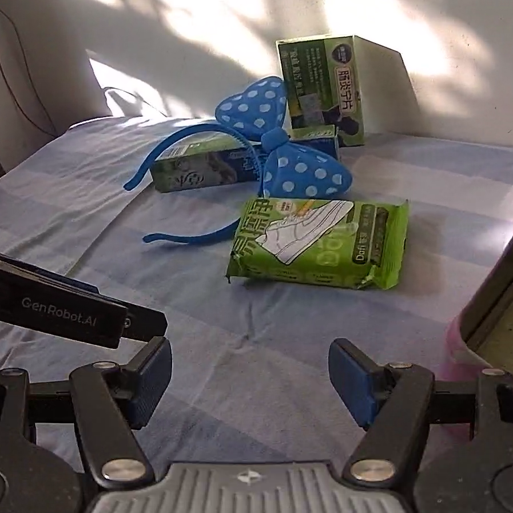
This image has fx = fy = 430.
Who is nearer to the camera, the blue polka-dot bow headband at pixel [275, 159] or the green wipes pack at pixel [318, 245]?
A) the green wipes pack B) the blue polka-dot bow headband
A) the green wipes pack
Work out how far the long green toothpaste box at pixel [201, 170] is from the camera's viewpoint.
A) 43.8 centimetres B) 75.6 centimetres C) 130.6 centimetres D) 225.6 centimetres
A) 43.8 centimetres
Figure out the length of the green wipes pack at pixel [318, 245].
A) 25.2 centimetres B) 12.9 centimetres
B) 12.9 centimetres
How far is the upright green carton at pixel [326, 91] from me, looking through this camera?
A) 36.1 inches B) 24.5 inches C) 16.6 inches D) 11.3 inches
C) 16.6 inches
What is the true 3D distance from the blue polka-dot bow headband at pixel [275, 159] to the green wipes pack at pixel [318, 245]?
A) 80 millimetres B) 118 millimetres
B) 118 millimetres
